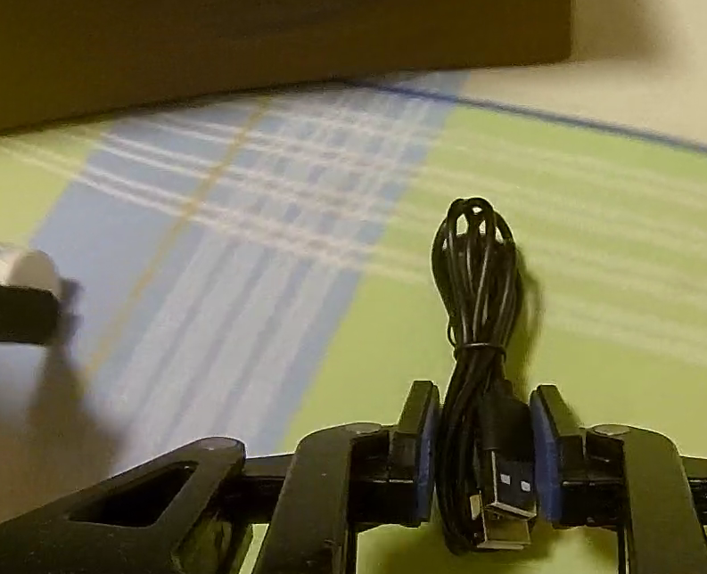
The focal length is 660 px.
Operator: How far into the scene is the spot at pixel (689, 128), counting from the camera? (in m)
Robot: approx. 0.202 m
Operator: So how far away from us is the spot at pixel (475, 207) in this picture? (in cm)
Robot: approx. 18.6 cm
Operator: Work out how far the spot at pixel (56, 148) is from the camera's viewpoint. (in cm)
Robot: approx. 28.3 cm
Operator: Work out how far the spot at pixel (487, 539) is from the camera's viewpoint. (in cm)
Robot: approx. 12.3 cm
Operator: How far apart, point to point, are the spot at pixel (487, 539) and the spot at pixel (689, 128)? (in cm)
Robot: approx. 15.7 cm
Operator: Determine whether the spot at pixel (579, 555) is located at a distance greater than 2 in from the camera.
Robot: yep
